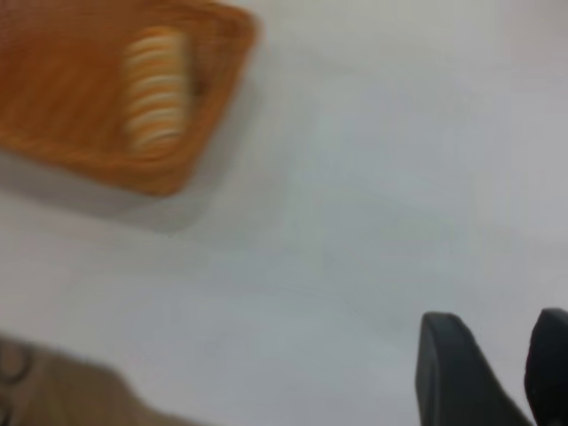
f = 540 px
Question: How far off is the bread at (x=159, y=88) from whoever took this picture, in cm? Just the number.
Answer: 48.6

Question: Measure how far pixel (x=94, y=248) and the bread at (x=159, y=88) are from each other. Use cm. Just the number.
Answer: 15.3

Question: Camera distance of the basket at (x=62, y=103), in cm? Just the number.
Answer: 54.4

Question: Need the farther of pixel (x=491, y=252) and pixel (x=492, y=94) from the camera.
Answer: pixel (x=492, y=94)

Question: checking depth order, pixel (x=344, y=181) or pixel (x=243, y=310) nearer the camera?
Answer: pixel (x=243, y=310)

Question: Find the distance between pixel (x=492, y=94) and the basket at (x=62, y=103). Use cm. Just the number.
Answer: 44.6

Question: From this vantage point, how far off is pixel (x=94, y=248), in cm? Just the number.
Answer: 47.0

